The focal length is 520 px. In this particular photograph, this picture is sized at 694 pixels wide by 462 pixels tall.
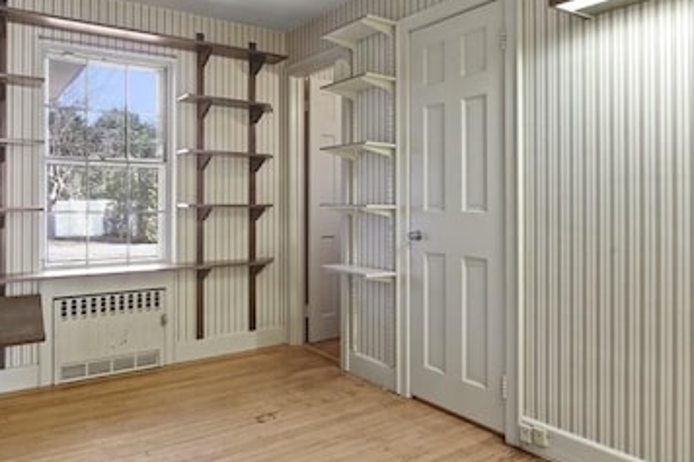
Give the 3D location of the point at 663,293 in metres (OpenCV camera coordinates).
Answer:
(1.32, 0.25, 2.40)

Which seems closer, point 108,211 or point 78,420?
point 78,420

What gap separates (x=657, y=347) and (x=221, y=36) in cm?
369

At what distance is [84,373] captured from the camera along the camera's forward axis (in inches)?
143

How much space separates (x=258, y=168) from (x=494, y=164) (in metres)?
2.17

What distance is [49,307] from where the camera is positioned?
137 inches

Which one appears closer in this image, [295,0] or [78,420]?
[78,420]

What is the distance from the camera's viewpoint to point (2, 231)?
3301 millimetres

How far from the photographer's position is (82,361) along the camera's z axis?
3621 millimetres

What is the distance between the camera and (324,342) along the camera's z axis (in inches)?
195

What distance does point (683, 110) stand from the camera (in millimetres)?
2295

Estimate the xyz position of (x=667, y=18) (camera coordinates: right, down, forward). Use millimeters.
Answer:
(1336, -906, 2316)

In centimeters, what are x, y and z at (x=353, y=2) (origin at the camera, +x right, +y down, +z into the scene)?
(4, -176, 392)

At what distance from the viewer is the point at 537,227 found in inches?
112

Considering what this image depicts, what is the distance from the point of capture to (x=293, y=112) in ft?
14.9

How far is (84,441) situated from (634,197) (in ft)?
9.80

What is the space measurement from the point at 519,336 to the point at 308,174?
2.55m

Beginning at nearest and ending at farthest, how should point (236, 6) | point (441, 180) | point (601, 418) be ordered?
point (601, 418)
point (441, 180)
point (236, 6)

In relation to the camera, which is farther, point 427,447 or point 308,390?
point 308,390

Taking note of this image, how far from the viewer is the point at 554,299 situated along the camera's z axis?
2.79 metres

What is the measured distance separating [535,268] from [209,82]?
9.43ft

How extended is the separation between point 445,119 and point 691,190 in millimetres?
1342

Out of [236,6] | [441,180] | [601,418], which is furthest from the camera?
[236,6]
